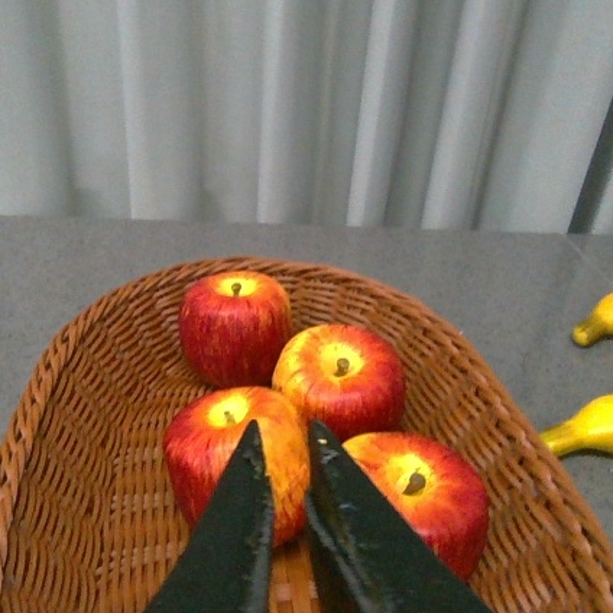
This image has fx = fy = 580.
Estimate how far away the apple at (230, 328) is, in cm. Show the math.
Real span ≈ 6.6 cm
Endpoints: (180, 331), (291, 326)
Span in the image = √((291 − 180)² + (331 − 326)²) = 111 px
Depth = focal length × real span / span in the image = 580 × 6.6 / 111 = 34.5 cm
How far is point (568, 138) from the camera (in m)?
0.57
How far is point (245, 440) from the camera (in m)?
0.08
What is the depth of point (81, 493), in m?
0.28
